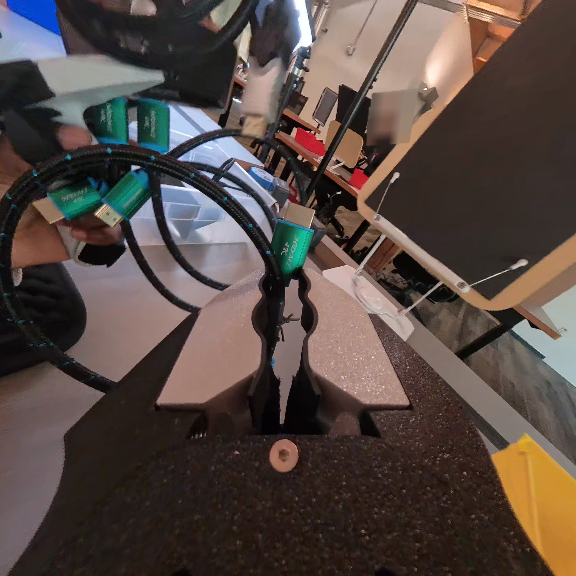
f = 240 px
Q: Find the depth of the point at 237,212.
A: 10.3cm
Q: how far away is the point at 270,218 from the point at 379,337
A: 25.2cm
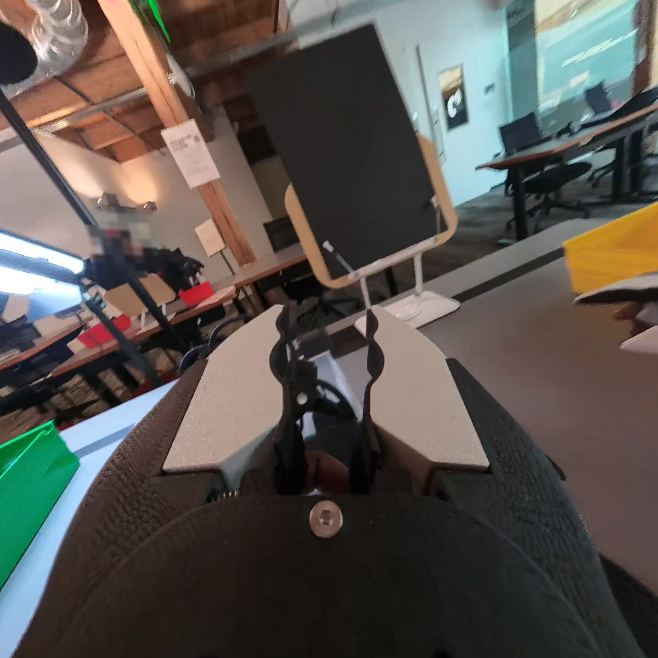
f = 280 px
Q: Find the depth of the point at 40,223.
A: 374.7cm
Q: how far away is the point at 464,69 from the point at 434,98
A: 61.2cm
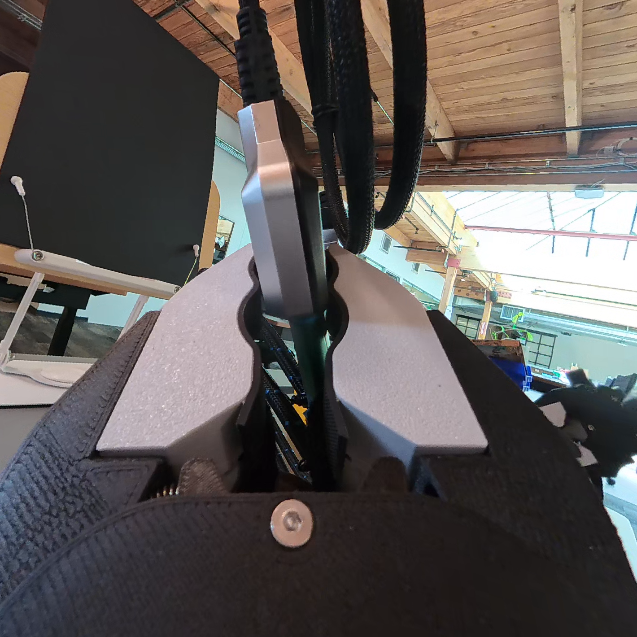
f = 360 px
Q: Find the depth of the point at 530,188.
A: 411.4cm
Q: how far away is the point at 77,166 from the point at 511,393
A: 53.7cm
